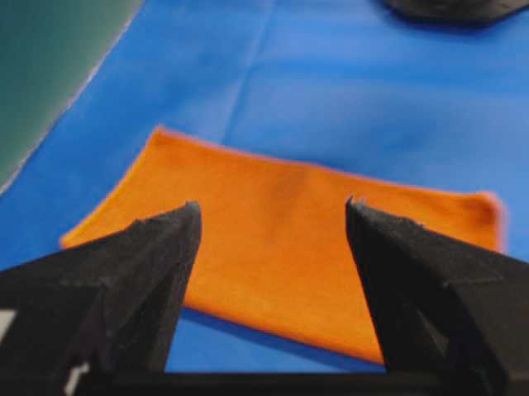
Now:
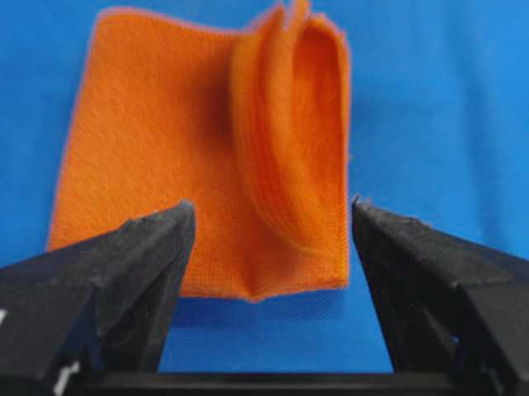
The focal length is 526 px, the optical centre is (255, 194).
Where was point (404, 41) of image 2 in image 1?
[521, 211]
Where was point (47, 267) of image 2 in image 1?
on the gripper
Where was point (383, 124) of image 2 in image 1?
hidden
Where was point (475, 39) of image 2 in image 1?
out of view
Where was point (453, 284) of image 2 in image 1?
on the gripper
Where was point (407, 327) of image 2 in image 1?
on the gripper
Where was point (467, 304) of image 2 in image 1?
on the gripper
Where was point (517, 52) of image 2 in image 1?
out of view
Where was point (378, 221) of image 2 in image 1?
on the gripper
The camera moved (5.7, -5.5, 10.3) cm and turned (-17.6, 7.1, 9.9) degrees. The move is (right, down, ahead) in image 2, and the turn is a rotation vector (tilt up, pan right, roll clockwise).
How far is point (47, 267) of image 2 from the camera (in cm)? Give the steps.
In image 1: it moves with the camera, so can't triangulate
Depth by eye ≈ 8.8 cm
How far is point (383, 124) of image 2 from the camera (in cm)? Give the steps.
In image 1: hidden, so can't triangulate
Depth by eye ≈ 27.7 cm
